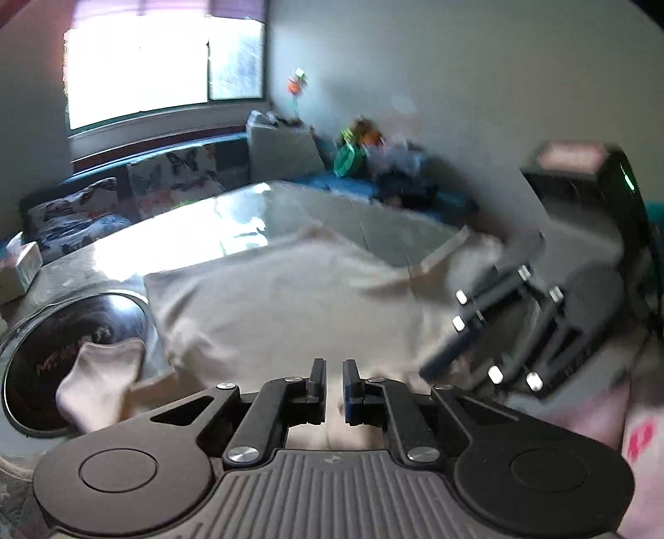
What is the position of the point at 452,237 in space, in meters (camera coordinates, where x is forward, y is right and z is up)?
(0.496, 0.205, 0.092)

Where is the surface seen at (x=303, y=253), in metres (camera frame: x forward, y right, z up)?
(0.418, -0.041, 0.052)

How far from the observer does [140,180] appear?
4.943 feet

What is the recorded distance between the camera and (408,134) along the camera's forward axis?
6.624ft

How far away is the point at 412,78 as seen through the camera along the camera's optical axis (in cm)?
178.2

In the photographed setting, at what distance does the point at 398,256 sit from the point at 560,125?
5.988 feet

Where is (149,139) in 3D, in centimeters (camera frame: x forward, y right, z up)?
(184.6, -142.0, 116.6)

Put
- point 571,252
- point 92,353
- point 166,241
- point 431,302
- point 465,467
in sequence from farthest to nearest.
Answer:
point 166,241 → point 431,302 → point 92,353 → point 571,252 → point 465,467

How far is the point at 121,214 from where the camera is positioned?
4.807ft

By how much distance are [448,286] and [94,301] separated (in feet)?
1.514

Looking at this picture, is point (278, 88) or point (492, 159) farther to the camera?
point (278, 88)

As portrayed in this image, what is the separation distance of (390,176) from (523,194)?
35.28 inches

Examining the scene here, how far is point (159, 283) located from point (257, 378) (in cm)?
21.4

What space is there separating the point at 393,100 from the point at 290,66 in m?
1.239

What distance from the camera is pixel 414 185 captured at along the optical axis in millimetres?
1676

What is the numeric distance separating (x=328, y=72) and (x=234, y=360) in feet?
9.056

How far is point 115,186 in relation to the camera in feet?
4.633

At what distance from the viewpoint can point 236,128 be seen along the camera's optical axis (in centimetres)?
243.0

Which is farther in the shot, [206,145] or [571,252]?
[206,145]

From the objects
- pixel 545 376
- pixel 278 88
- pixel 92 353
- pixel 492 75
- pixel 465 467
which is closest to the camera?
pixel 465 467

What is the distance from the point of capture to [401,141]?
208.2 centimetres

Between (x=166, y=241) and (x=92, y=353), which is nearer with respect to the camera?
(x=92, y=353)

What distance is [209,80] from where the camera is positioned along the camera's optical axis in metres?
2.294
